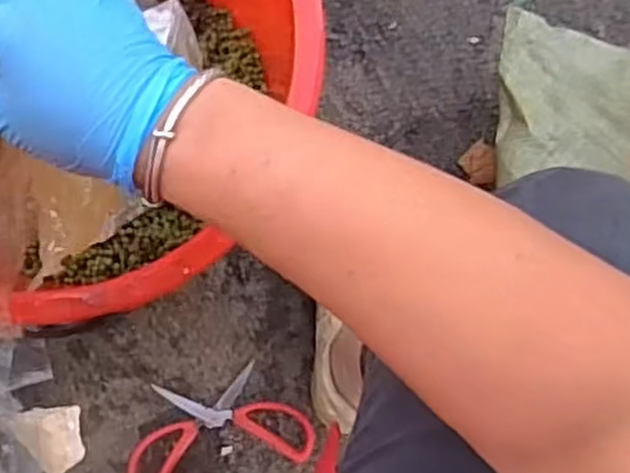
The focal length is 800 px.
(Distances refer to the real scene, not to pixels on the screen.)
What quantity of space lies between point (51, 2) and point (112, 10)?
0.095ft

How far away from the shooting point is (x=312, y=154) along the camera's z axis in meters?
0.311

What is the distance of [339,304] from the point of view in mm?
315

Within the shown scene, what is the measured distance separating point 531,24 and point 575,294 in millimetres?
533

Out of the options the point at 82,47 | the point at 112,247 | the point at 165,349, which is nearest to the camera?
the point at 82,47

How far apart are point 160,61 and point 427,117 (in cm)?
54.3

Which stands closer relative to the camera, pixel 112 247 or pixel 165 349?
pixel 112 247

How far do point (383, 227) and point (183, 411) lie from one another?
1.751 feet

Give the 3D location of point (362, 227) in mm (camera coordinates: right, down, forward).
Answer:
(17, -3, 306)

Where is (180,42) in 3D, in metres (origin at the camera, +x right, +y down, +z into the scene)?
(-0.066, -0.094, 0.387)

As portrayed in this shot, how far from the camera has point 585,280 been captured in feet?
0.965

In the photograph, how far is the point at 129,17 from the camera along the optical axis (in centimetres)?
33.3

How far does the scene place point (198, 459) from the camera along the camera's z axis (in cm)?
78.2

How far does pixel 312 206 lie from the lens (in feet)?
1.011

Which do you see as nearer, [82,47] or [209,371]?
[82,47]

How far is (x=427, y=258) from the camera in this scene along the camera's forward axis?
0.984 feet

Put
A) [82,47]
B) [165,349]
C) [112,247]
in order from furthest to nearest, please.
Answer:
[165,349] → [112,247] → [82,47]

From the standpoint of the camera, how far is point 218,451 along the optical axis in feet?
2.581

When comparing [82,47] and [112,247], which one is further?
[112,247]

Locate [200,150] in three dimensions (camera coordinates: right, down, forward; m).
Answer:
(-0.045, -0.033, 0.307)

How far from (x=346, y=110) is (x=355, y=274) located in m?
0.536

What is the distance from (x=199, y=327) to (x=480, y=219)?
20.61 inches

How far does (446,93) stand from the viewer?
2.742 feet
